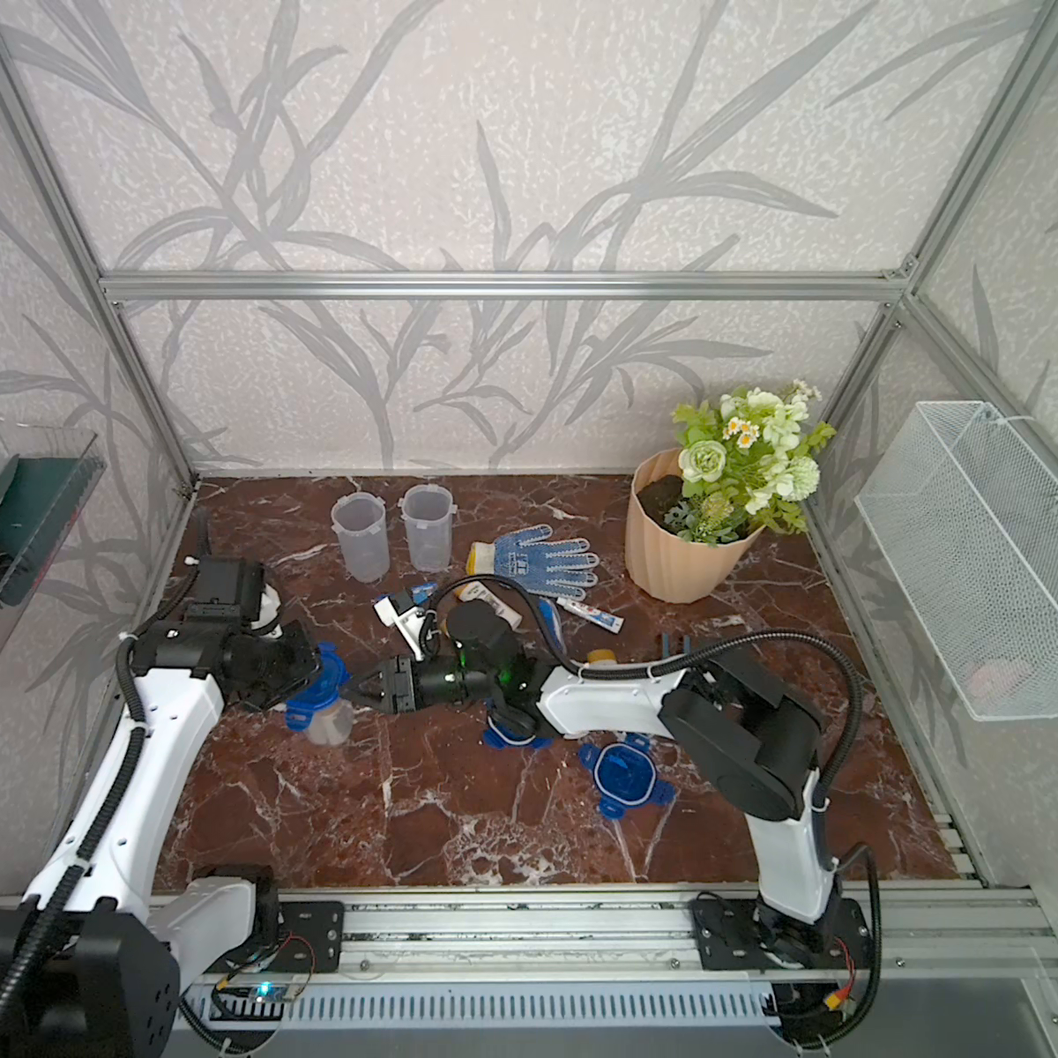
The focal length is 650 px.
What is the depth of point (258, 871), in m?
0.673
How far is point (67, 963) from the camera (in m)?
0.432
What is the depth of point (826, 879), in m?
0.634
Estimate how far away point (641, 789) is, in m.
0.860
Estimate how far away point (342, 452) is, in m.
1.246
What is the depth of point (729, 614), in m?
1.045
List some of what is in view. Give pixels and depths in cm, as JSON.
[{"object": "small white toothpaste tube", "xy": [614, 624], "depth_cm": 101.7}, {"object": "beige ribbed flower pot", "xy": [672, 567], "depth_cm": 95.2}, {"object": "aluminium base rail", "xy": [436, 950], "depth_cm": 74.6}, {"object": "green mat in tray", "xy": [13, 536], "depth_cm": 71.7}, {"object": "aluminium frame post", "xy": [74, 241], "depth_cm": 88.5}, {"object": "green white artificial flowers", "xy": [751, 450], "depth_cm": 85.8}]
